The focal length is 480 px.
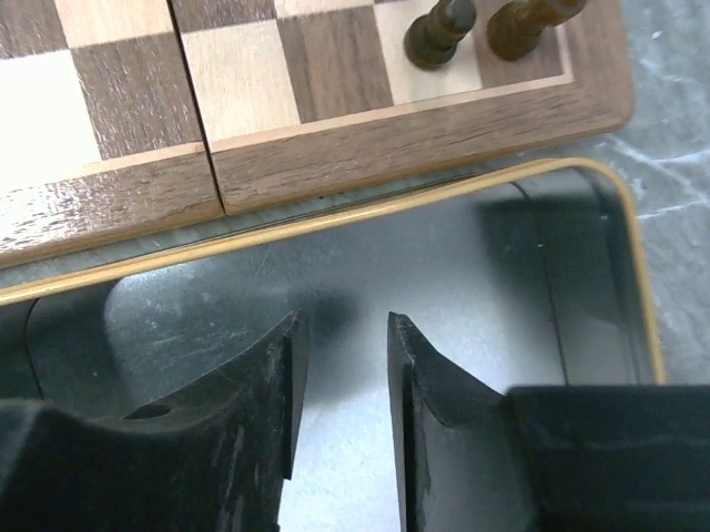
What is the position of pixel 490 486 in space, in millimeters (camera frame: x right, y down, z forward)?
(12, 20, 42)

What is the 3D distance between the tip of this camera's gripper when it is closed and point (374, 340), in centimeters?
3.0

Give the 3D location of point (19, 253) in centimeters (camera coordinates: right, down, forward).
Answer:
(-9.3, -0.4, 13.4)

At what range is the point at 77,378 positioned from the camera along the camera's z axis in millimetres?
159

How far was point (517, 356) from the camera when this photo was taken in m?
0.19

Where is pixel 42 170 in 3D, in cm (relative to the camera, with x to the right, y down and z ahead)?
(-8.5, -2.6, 13.3)

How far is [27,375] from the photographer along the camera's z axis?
15.5 centimetres

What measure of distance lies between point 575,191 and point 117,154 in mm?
133

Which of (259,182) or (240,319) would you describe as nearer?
(259,182)

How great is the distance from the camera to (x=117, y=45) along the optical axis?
13.3 cm

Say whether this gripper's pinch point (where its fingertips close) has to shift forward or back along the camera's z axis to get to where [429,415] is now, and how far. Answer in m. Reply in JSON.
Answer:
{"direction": "back", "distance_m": 0.080}

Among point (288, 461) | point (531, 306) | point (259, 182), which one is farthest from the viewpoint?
point (531, 306)

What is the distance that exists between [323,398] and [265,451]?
0.09 metres

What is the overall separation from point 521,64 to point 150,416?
147mm

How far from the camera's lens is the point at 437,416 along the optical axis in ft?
0.22

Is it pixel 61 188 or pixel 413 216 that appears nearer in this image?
pixel 61 188

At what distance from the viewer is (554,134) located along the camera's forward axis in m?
0.16

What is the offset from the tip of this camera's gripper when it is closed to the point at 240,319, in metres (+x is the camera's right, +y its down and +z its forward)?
(-0.037, 0.001, 0.018)

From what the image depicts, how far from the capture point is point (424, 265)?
177 mm

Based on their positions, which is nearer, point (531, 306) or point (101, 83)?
point (101, 83)

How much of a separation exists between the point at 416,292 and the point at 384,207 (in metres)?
0.06

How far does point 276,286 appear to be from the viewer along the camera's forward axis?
168mm

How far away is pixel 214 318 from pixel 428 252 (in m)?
0.08

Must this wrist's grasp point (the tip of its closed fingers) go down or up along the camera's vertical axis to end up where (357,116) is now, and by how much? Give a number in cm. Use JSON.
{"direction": "up", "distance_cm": 6.3}

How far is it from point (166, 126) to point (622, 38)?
0.15 m

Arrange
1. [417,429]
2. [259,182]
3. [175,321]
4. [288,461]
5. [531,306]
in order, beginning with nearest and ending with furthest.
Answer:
[417,429] → [288,461] → [259,182] → [175,321] → [531,306]

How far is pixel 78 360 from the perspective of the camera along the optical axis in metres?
0.16
